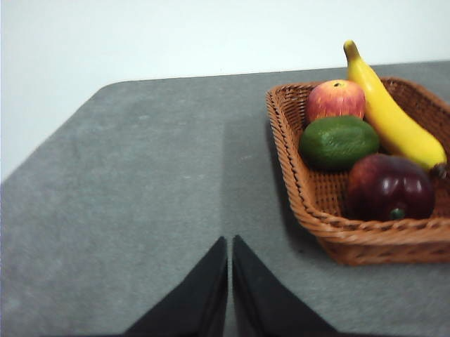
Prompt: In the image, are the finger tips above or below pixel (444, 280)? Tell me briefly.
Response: In the image, the finger tips are above pixel (444, 280).

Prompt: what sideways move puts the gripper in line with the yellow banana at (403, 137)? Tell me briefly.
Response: 17.7 centimeters right, more or less.

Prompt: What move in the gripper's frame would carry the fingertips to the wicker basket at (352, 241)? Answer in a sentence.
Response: The hand-frame displacement from the fingertips to the wicker basket at (352, 241) is 7.7 centimeters right, 4.4 centimeters down and 7.0 centimeters forward.

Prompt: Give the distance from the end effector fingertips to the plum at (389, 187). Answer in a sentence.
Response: The fingertips are 17.1 centimeters from the plum at (389, 187).

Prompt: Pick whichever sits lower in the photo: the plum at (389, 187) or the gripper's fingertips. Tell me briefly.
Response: The gripper's fingertips are lower in the photo.

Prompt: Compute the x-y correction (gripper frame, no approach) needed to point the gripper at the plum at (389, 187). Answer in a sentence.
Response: In the tool frame, pointing the fingers straight at the plum at (389, 187) calls for a shift of 12.0 centimeters right and 2.8 centimeters down.

